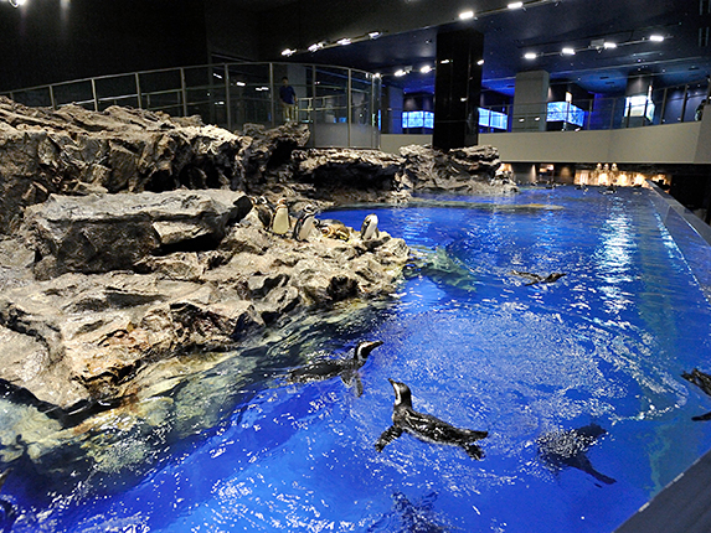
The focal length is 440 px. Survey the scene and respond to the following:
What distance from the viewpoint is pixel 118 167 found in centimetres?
611

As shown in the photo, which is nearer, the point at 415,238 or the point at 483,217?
the point at 415,238

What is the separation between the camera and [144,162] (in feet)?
20.9

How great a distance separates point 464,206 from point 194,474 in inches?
488

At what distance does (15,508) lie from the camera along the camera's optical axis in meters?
2.10

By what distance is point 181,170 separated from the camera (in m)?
7.67

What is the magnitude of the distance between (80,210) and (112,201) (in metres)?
0.43

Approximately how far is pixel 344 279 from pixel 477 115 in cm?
1475

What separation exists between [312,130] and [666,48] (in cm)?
1403

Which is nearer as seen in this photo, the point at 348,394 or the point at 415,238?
the point at 348,394

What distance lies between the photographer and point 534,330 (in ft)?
13.8

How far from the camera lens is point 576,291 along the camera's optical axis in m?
5.33

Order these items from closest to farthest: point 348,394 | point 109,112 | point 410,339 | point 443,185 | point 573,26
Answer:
1. point 348,394
2. point 410,339
3. point 109,112
4. point 573,26
5. point 443,185

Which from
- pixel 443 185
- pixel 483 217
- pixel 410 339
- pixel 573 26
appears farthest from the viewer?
pixel 443 185

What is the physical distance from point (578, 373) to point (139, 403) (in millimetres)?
3171

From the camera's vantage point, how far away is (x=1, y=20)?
11009mm

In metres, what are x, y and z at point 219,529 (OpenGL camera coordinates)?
(-0.62, -1.19, -2.00)

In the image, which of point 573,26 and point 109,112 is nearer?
point 109,112

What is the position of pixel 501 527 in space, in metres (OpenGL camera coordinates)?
(0.66, -1.18, -2.01)

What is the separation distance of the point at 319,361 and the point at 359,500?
1.45m

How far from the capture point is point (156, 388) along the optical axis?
10.2ft

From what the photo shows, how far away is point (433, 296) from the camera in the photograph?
523 centimetres

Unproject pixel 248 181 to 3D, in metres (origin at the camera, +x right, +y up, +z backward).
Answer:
(-2.90, 2.31, -12.00)
